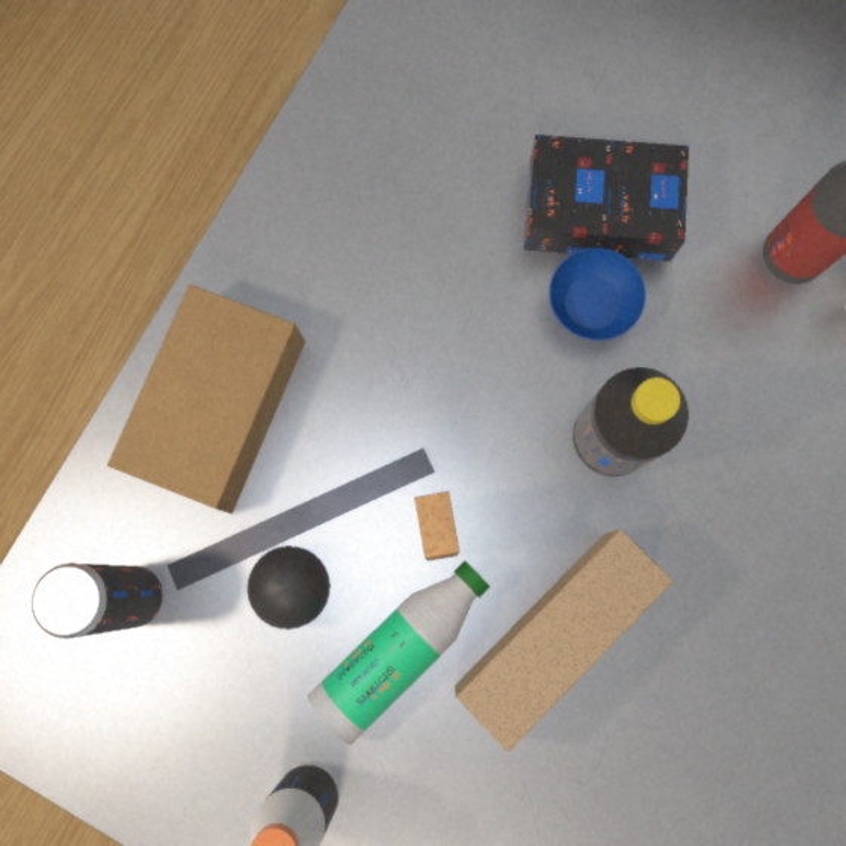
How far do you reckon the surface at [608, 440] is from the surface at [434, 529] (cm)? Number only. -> 14.4
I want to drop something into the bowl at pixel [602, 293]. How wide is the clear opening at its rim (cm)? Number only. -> 8.0
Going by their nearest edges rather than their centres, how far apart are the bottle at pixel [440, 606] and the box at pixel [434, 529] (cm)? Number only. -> 0.6
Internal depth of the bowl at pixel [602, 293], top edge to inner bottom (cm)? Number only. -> 2.4
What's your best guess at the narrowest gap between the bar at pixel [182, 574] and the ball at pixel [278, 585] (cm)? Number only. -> 1.5
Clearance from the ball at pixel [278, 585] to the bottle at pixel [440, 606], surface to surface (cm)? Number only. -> 3.9
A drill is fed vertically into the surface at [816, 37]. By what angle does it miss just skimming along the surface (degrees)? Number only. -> 90
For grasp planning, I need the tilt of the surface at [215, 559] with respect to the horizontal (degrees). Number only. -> 0
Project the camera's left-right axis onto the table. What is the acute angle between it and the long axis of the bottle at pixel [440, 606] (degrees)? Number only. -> 44
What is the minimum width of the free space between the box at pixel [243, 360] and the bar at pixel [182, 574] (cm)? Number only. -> 1.7
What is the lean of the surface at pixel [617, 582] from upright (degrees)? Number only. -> 90
